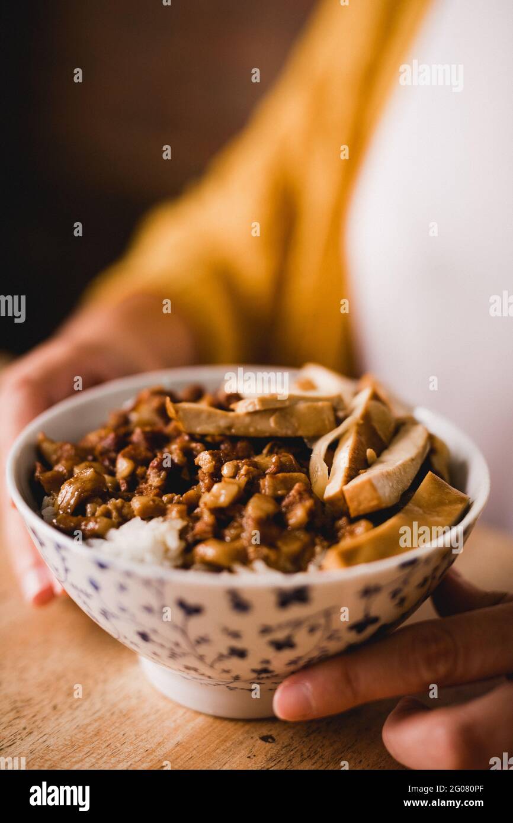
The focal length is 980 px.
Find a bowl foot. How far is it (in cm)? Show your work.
Location: (208, 694)
Endpoints: (143, 670), (272, 714)
Apparent span = √((272 - 143)² + (714 - 670)²) = 136 px
Real span ≈ 3.8 cm
Distance = focal length × real span / apparent span = 980 × 3.8 / 136 = 27.4 cm
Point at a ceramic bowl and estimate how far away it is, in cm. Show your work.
Location: (231, 610)
Endpoints: (34, 540), (409, 613)
Apparent span = √((409 - 34)² + (613 - 540)²) = 382 px
Real span ≈ 9.4 cm
Distance = focal length × real span / apparent span = 980 × 9.4 / 382 = 24.1 cm
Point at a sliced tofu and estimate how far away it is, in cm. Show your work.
Location: (255, 420)
Endpoints: (170, 415), (334, 420)
Apparent span = √((334 - 170)² + (420 - 415)²) = 164 px
Real span ≈ 4.8 cm
Distance = focal length × real span / apparent span = 980 × 4.8 / 164 = 28.7 cm
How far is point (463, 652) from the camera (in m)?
0.25
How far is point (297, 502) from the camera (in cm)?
25.6
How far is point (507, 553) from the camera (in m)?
0.36
